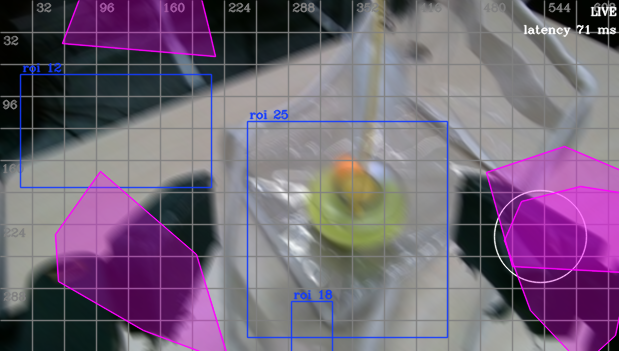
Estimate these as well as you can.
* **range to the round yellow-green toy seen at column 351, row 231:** 266 mm
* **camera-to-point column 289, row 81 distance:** 449 mm
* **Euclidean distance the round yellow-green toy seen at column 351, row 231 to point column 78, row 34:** 2103 mm
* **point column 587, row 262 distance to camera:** 62 mm
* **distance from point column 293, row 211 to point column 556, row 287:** 268 mm
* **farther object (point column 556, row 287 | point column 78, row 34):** Point column 78, row 34
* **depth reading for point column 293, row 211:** 324 mm
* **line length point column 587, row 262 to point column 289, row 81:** 423 mm
